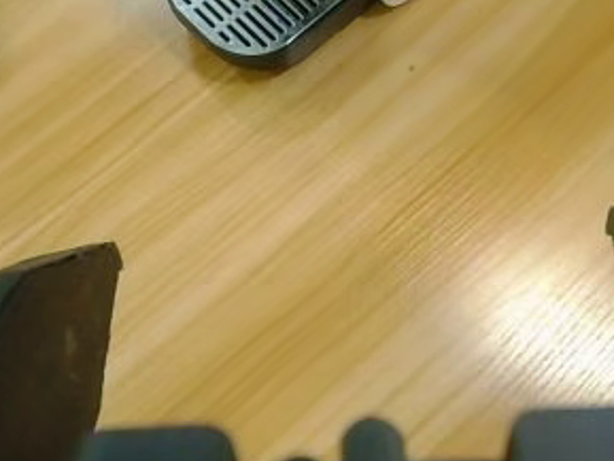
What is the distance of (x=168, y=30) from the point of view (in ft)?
1.24

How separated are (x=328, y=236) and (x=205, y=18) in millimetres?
133

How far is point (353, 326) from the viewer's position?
31.4 cm

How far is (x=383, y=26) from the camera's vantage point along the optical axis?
1.226 feet

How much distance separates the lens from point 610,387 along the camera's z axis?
29.7cm

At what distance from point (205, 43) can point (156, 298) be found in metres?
0.15

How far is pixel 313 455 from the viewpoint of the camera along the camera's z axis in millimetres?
294

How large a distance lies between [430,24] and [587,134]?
0.360 ft

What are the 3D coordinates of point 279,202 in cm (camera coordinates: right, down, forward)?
(-1.4, -1.4, 33.9)

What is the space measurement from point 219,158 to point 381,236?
97 millimetres

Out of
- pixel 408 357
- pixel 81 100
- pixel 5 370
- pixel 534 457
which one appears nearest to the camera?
pixel 534 457

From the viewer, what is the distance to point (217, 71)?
367 millimetres

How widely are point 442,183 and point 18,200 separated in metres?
0.22

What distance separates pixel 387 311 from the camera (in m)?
0.32

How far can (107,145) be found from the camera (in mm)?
354

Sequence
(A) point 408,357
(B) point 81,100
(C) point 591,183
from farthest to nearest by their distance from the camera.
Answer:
(B) point 81,100 → (C) point 591,183 → (A) point 408,357

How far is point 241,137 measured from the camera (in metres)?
0.35

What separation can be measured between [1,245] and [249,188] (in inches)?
5.11

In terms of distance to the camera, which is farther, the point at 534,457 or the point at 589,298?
the point at 589,298

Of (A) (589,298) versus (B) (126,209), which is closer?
(A) (589,298)

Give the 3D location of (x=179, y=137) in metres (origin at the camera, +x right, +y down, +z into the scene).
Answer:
(-0.068, -0.050, 0.355)

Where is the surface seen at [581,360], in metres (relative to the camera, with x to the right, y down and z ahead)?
(0.138, 0.065, 0.302)

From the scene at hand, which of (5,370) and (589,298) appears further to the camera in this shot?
(589,298)
